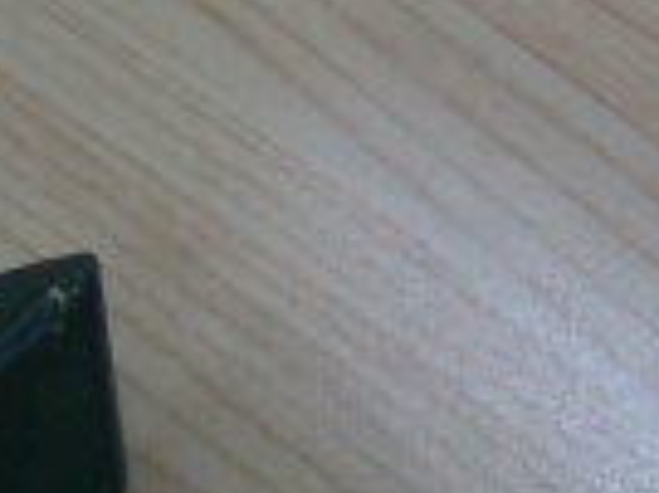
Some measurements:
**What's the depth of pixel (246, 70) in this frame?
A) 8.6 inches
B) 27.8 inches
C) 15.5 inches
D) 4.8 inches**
D)

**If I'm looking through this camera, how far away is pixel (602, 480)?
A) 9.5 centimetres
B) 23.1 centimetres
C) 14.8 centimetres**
A)

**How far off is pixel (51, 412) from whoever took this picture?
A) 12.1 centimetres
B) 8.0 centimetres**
B)

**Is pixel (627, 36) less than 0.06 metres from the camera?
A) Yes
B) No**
B)

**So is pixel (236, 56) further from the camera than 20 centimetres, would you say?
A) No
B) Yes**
A)

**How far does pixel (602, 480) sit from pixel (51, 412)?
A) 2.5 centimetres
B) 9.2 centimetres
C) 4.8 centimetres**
C)

